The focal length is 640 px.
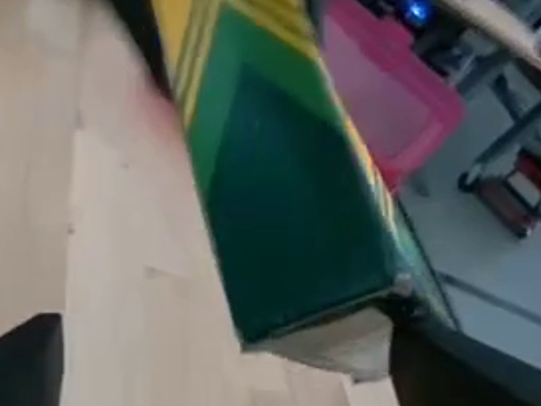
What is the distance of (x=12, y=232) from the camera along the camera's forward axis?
314 millimetres

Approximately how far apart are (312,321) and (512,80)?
364.3cm

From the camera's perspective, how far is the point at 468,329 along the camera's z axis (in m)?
2.547

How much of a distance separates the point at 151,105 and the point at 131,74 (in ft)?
0.120

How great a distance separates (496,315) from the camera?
9.092 ft

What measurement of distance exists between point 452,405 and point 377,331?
2.1 cm

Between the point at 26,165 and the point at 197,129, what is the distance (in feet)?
0.900

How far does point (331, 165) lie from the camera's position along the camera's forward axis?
9.8 centimetres

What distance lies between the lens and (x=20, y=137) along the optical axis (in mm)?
367

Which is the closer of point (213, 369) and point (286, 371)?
point (213, 369)

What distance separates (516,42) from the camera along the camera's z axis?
110.31 inches

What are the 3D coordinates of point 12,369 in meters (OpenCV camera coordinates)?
(-0.033, 0.021, 0.077)

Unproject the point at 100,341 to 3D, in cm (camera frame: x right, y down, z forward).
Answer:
(-8.4, 6.8, 30.4)

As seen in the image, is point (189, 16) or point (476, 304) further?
point (476, 304)

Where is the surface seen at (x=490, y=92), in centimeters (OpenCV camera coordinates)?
(113.0, -58.0, 363.0)

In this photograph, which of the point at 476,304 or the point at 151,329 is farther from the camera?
the point at 476,304

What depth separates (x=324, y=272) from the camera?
95mm

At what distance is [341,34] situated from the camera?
0.685 meters

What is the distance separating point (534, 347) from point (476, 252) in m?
0.485

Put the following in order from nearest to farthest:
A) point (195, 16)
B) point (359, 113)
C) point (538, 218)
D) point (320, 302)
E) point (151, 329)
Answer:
point (320, 302)
point (195, 16)
point (151, 329)
point (359, 113)
point (538, 218)

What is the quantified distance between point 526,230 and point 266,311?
12.360 feet

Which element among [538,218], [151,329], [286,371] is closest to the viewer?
[151,329]

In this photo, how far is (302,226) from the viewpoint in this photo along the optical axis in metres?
0.097
